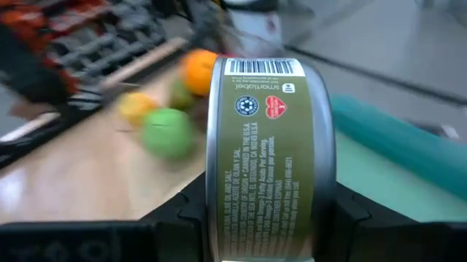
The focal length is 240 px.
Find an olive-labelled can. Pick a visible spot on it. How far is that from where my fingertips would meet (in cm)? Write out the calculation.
Where the fingertips would meet: at (258, 173), depth ≈ 10.9 cm
Olive-labelled can: at (271, 156), depth ≈ 6.8 cm
Forward = object depth - fingertip depth = 6.8 - 10.9 = -4.1 cm
Right of the fingertips ≈ 0.0 cm
Down from the fingertips ≈ -1.2 cm
Distance = sqrt(forward^2 + right^2 + down^2) = sqrt((-4.1)^2 + 0.0^2 + (-1.2)^2) = 4.3 cm
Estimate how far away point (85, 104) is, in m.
0.589
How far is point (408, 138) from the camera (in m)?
0.241
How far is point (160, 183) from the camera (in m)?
0.366
